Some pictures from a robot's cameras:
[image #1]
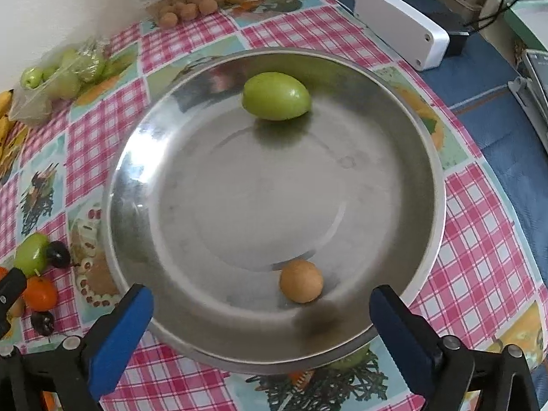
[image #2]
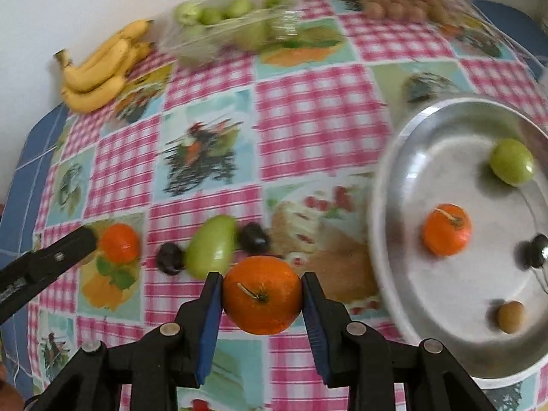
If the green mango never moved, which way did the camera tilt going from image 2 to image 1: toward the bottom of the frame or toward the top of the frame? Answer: Toward the bottom of the frame.
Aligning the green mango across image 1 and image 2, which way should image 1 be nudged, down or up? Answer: Down.
